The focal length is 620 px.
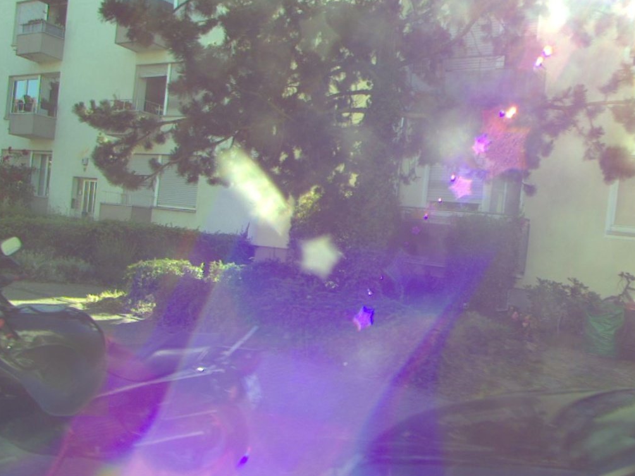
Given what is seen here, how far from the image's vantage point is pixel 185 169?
9568 millimetres

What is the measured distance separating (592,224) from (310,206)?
5.92m

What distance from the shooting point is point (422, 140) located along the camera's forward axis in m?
8.88

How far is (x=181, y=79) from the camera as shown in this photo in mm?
6958

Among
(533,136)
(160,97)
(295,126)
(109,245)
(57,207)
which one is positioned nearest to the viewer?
(533,136)

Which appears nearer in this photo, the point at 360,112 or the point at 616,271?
the point at 360,112

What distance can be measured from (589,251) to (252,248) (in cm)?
933

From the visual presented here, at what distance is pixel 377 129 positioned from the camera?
9.40 meters

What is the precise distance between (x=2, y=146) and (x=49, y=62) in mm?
4091

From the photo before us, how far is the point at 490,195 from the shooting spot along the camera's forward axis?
13.8m

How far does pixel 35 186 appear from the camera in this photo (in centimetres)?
2543

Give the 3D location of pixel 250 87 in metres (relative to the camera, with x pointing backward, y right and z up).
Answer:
(-7.43, -0.76, 1.67)

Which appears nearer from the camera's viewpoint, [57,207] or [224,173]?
[224,173]

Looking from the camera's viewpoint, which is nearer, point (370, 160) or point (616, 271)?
point (370, 160)

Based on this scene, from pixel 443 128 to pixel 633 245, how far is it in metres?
5.70

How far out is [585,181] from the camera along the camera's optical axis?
1236 centimetres

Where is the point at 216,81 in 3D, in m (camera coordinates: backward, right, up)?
(-6.71, -1.02, 1.55)

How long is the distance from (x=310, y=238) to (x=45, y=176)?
16.1 metres

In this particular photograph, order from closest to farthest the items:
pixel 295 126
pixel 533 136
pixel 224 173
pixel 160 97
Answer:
pixel 533 136 < pixel 295 126 < pixel 224 173 < pixel 160 97

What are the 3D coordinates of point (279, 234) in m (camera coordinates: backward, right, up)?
(-18.56, -1.08, 0.10)

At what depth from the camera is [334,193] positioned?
991 cm

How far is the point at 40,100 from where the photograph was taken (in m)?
25.4

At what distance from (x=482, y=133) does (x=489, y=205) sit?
414 centimetres
